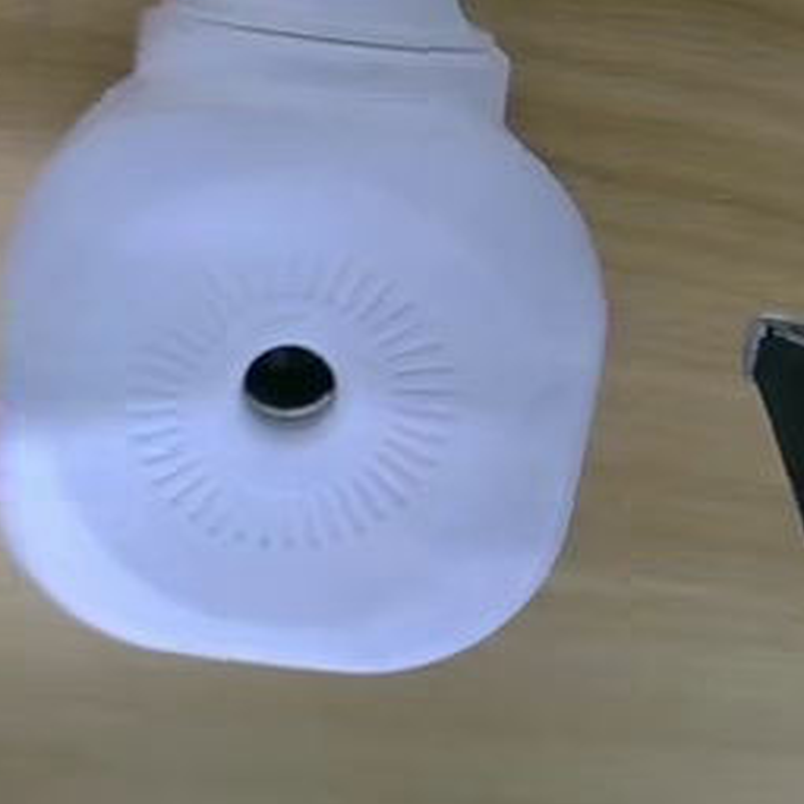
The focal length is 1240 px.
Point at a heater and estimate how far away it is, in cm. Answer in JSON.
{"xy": [297, 392], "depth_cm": 11.1}
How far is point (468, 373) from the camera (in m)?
0.107
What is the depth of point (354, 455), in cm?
10.9
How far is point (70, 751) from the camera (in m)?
0.179
